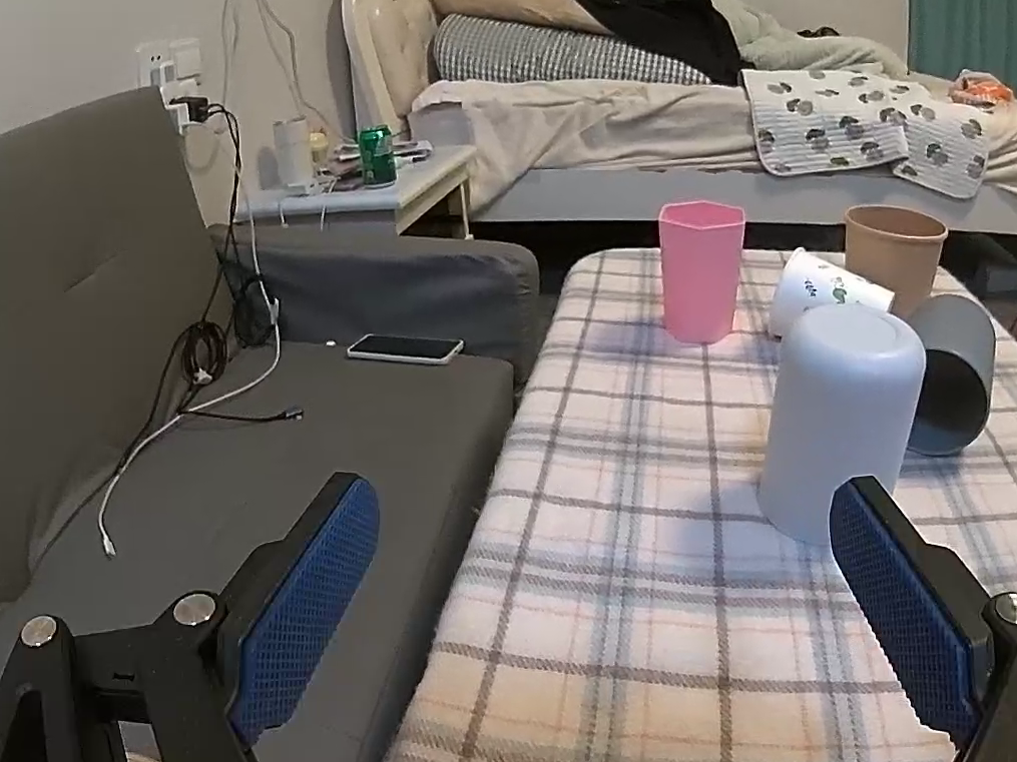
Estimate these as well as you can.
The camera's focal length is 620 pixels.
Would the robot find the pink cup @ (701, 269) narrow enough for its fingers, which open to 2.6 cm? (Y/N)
N
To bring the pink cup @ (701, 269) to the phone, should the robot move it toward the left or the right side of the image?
Left
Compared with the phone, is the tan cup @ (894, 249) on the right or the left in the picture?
Right
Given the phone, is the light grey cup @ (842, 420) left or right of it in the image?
Right
